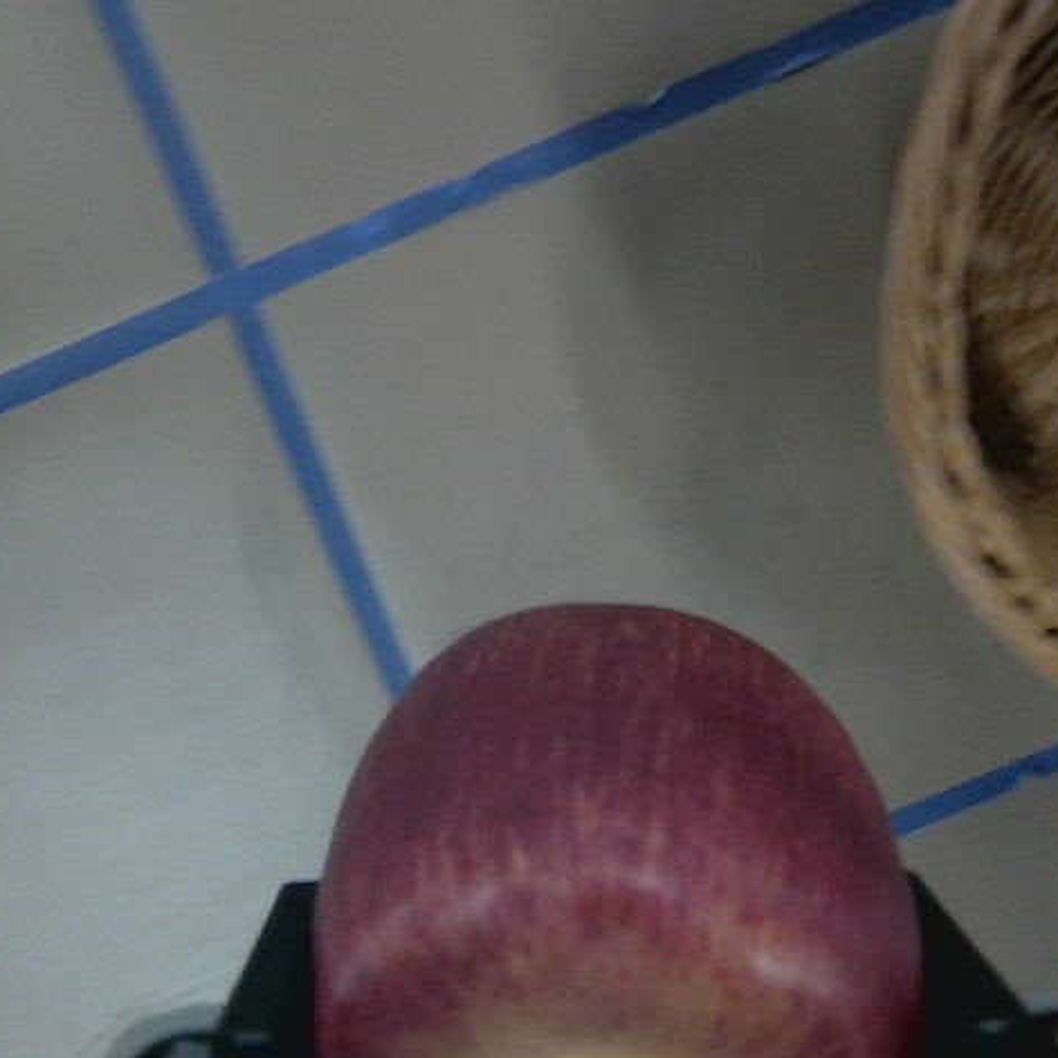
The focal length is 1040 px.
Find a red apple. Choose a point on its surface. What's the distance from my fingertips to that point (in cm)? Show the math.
Where the fingertips would meet: at (595, 922), depth ≈ 16.0 cm
Red apple: at (614, 863), depth ≈ 12.1 cm
Ahead = object depth - fingertip depth = 12.1 - 16.0 = -3.9 cm
Right of the fingertips ≈ 0.0 cm
Down from the fingertips ≈ -2.1 cm
Distance = sqrt(ahead^2 + right^2 + down^2) = sqrt((-3.9)^2 + 0.0^2 + (-2.1)^2) = 4.4 cm
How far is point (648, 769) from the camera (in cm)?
12.8
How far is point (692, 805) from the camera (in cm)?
12.5
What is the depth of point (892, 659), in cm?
33.2
